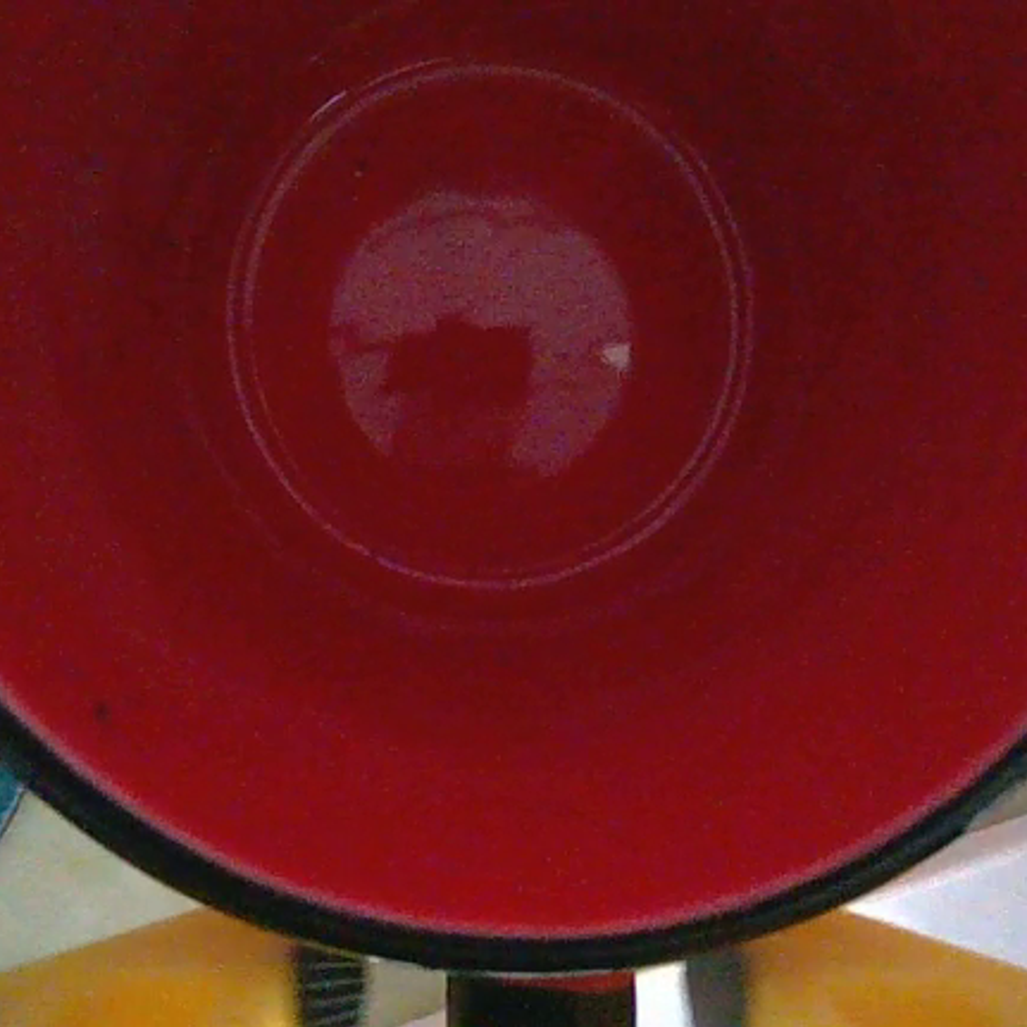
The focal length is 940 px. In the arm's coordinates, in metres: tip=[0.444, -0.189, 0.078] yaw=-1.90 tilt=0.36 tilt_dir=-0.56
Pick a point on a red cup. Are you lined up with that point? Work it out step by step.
Red cup: pixel (520, 482)
Going straight down, the gripper lands at: (523, 863)
Offset right in the picture ≈ 0.004 m
Offset up in the picture ≈ 0.035 m
Picture right, in the arm's axes = (cos(yaw), sin(yaw)) = (cos(-1.90), sin(-1.90)) = (-0.323, -0.946)
Picture up, in the arm's axes = (-sin(yaw), cos(yaw)) = (0.946, -0.323)
Move = offset right × picture right + offset up × picture up = 0.004 × (-0.323, -0.946) + 0.035 × (0.946, -0.323) = (0.032, -0.015) m
Goal = tip + move = (0.444, -0.189) + (0.032, -0.015) = (0.476, -0.204) m
Distance to move = √(0.032² + (-0.015)²) = 0.035 m
Lined up (within 0.02 m)? 0.035 ≥ 0.02, so no
